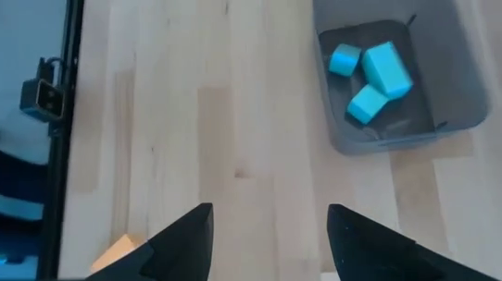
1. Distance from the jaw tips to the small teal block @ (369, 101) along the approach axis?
257 millimetres
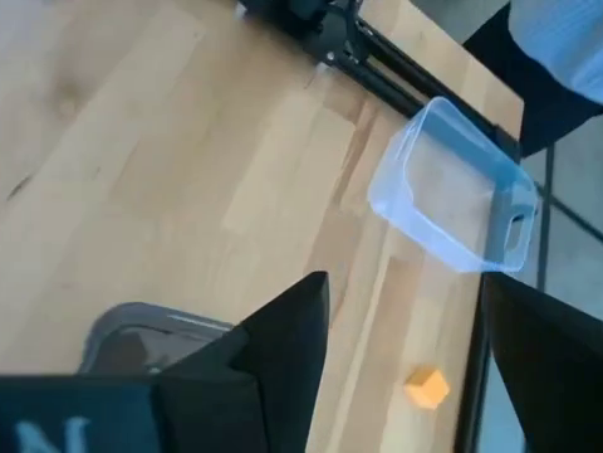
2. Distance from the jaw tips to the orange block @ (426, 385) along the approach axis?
252 millimetres
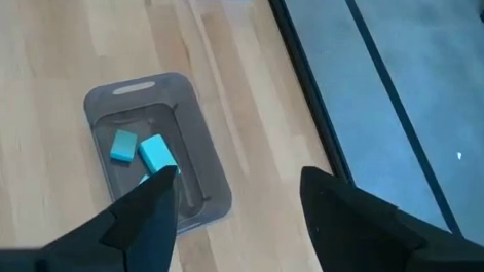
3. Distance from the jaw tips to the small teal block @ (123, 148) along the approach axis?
314 millimetres
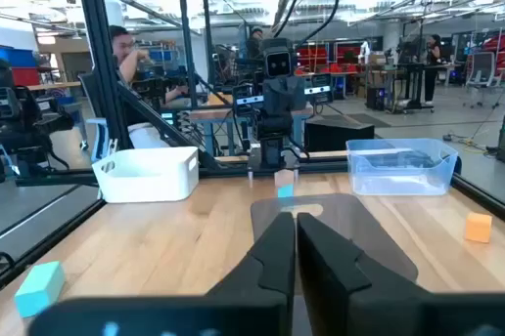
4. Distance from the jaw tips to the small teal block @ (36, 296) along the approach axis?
187 millimetres
